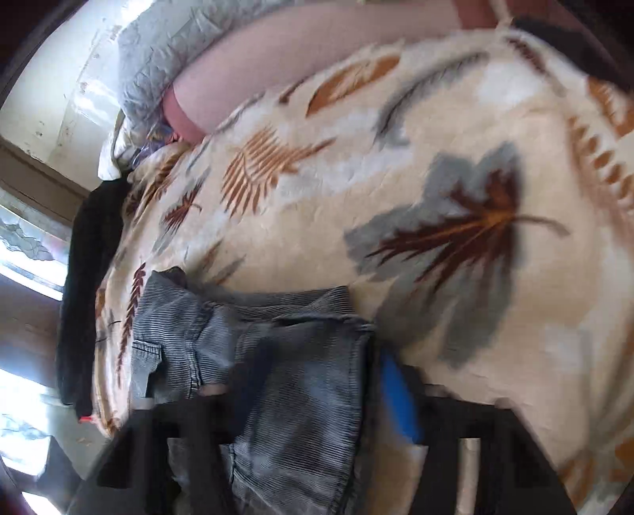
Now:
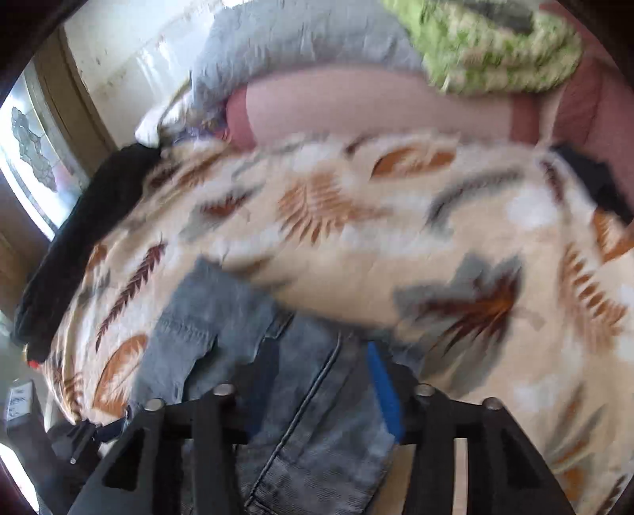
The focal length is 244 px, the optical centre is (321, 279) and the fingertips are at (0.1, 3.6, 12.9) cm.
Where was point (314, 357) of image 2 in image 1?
[228, 349]
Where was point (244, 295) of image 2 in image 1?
[186, 297]
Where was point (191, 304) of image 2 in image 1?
[146, 323]
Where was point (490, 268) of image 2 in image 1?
[471, 169]
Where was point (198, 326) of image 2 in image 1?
[152, 342]
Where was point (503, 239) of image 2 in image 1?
[480, 128]
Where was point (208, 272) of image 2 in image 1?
[154, 286]
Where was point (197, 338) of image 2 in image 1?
[153, 353]
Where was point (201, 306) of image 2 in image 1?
[152, 323]
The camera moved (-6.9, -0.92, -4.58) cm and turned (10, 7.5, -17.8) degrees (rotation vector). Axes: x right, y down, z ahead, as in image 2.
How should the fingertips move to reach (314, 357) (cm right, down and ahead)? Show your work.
Same point in image 1: (228, 349)
Lens distortion: small
Without the rotation = (228, 349) rotated by (-10, -7.5, 17.8) degrees = (156, 362)
Disparity in x = 156 - 314 = -158 px
Pixels from centre = 156 - 321 = -165 px
Depth = (focal length · move right - pixels from centre · move ahead) / disparity = (244 · (-6.9) - (-165) · (-4.58)) / (-158) = (-1683.6 - 755.7) / (-158) = -2439.3 / (-158) = 15.4 cm
Right of the camera ≈ -0.4 cm
Down from the camera ≈ 5.1 cm
From the fingertips = (right, down, depth) - fingertips = (-0.4, 5.1, 15.4) - (0.1, 3.6, 12.9) = (-0.5, 1.5, 2.5) cm
Between the fingers? no
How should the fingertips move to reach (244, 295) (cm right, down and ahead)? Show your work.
Same point in image 1: (186, 297)
Lens distortion: too large to triangulate
Depth by eye ≈ 19.0 cm
Right of the camera ≈ -6.2 cm
Down from the camera ≈ 1.3 cm
From the fingertips = (right, down, depth) - fingertips = (-6.2, 1.3, 19.0) - (0.1, 3.6, 12.9) = (-6.3, -2.3, 6.1) cm
Between the fingers? no
